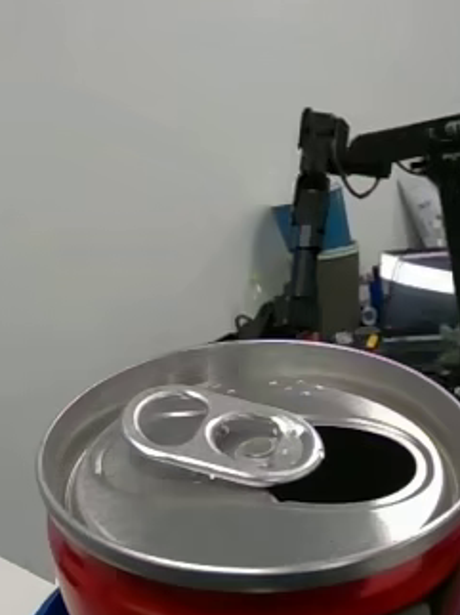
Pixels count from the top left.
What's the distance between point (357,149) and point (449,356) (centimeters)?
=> 26.8 cm
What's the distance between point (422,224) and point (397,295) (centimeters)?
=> 68.4 cm
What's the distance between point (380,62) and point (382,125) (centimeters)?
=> 19.8 cm
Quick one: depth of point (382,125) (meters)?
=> 2.438 m
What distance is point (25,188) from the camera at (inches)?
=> 59.7 in
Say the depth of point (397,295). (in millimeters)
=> 1963 mm
